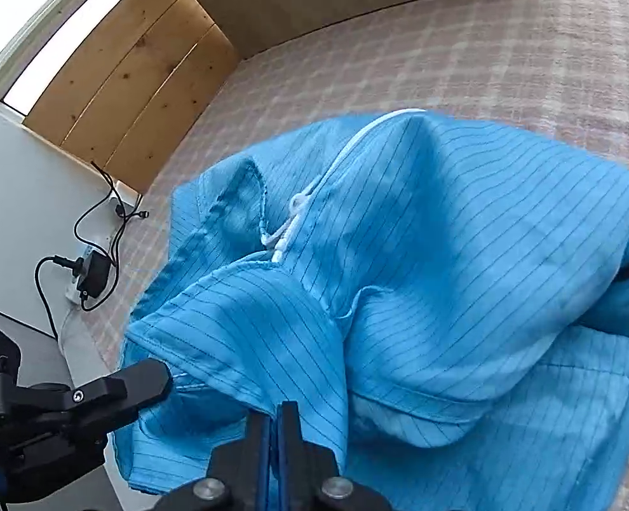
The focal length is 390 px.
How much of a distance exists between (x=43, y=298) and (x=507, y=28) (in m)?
0.670

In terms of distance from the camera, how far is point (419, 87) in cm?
28.9

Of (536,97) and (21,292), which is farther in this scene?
(21,292)

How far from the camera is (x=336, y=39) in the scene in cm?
44.0

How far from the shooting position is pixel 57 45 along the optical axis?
1.574 feet

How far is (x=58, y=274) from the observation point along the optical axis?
1.682ft

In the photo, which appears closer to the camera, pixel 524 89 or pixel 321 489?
pixel 321 489

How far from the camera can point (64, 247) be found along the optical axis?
0.509 metres

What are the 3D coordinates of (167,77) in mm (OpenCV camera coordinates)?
(-222, -291, 549)

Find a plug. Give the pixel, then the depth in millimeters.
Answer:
(94, 273), 469 millimeters

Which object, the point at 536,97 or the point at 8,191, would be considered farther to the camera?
the point at 8,191

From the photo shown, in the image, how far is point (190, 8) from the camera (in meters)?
0.544

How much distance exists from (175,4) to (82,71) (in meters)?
0.192

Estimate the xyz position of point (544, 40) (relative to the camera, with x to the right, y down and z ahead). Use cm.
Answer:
(17.2, -16.3, 22.1)

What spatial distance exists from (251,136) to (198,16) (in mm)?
327

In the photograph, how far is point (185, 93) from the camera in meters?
0.568

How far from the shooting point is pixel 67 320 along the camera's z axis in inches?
20.73

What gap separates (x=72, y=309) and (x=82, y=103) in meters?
0.324
